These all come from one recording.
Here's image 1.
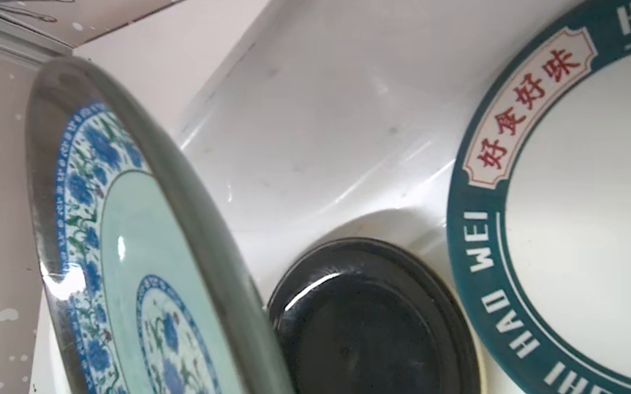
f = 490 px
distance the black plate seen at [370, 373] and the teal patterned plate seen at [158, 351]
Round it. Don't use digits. Seven inches
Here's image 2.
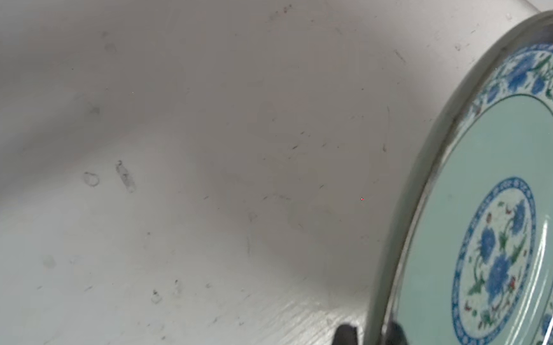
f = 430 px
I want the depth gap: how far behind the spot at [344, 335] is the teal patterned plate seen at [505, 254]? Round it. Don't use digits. Two inches
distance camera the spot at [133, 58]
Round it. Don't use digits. Seven inches
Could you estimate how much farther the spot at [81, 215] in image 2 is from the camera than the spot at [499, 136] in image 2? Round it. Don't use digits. Two inches
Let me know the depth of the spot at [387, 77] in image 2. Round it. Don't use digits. Eight inches
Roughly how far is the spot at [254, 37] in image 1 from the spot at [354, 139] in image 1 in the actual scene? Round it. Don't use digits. Three inches
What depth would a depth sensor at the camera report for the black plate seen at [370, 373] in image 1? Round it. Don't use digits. Eleven inches
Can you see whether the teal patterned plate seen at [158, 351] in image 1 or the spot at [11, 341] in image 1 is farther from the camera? The spot at [11, 341] in image 1
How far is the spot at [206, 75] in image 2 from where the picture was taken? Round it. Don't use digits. Seven inches
